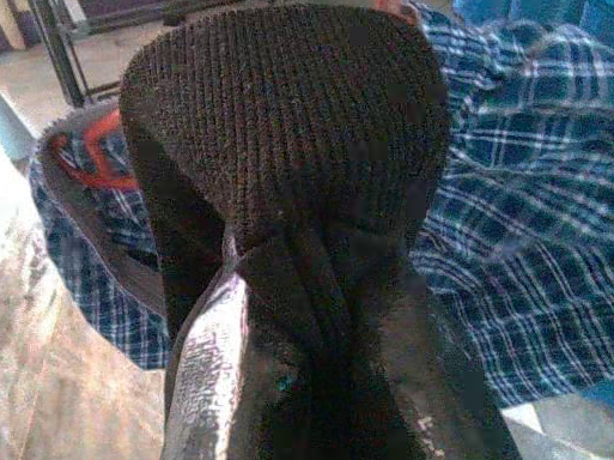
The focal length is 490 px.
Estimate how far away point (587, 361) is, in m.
0.309
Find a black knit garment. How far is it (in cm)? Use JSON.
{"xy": [301, 114], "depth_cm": 6.7}
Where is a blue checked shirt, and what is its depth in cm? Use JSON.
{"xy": [575, 151], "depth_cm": 20.6}
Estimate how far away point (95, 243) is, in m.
0.254
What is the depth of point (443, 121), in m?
0.075
